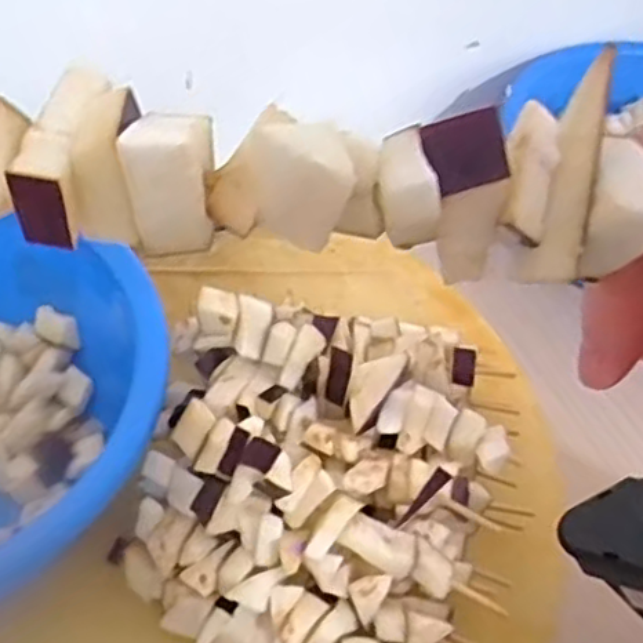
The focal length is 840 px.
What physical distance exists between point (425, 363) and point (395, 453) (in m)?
0.047

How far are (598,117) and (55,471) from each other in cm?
29.2

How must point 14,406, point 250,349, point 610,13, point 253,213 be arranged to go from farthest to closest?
point 610,13 → point 14,406 → point 250,349 → point 253,213

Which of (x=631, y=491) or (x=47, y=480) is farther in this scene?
(x=47, y=480)

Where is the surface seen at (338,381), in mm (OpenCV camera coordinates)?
(7, 24, 339)

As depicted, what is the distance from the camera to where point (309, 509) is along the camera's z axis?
318mm

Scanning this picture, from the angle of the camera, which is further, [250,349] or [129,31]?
[129,31]

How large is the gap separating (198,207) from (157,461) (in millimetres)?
208

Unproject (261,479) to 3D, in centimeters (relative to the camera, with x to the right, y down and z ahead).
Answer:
(-2.3, 5.9, 31.1)

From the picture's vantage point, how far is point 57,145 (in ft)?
0.451

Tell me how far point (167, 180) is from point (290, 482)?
0.648 ft

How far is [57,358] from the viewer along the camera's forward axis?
1.329 feet

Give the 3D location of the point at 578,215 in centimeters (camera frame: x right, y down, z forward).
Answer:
(4.3, -1.7, 14.5)

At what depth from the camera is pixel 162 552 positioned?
1.048 feet

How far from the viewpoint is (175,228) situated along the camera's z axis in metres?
0.141

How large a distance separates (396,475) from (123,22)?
2.235ft

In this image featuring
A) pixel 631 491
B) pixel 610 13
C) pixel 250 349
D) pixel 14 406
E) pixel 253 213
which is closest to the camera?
pixel 253 213

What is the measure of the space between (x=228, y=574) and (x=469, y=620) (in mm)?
102

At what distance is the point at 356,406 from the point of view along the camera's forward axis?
1.089 feet

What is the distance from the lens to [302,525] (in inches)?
12.82

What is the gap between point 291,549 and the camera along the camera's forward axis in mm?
314

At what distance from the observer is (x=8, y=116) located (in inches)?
5.42

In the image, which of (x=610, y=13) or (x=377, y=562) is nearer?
(x=377, y=562)
